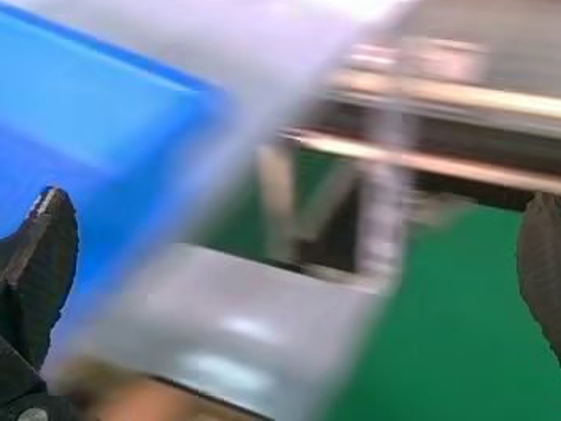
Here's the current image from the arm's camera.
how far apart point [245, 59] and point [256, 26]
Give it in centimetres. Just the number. 6.2
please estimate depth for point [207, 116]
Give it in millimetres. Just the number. 303
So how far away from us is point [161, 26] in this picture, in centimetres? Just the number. 54.2
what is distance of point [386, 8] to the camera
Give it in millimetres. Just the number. 569
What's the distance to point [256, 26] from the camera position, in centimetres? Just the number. 55.2
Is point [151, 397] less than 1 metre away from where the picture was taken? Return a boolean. True
